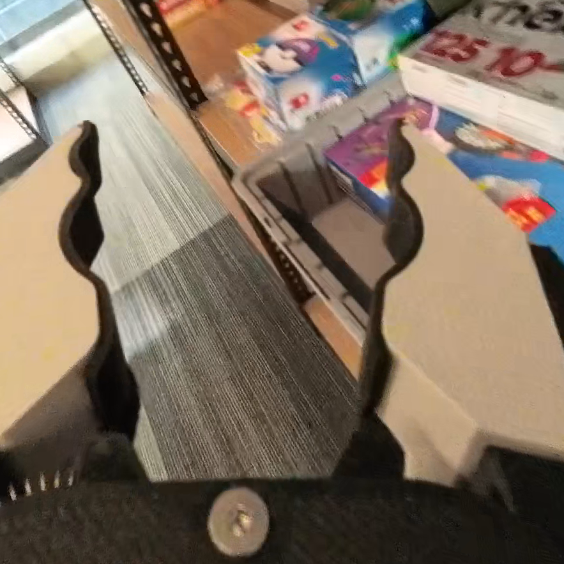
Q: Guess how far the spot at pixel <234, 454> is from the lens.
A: about 1.169 m
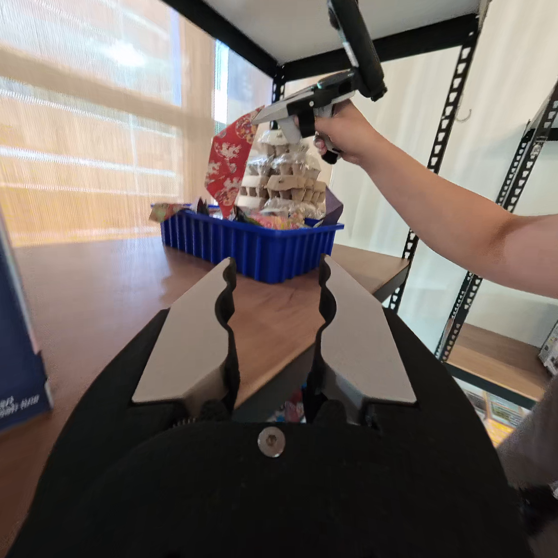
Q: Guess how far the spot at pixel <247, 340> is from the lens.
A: about 0.264 m
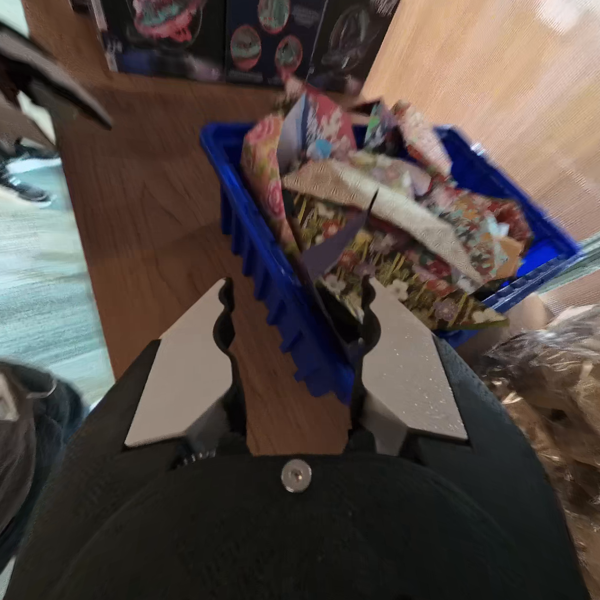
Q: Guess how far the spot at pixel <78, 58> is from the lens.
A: about 0.377 m
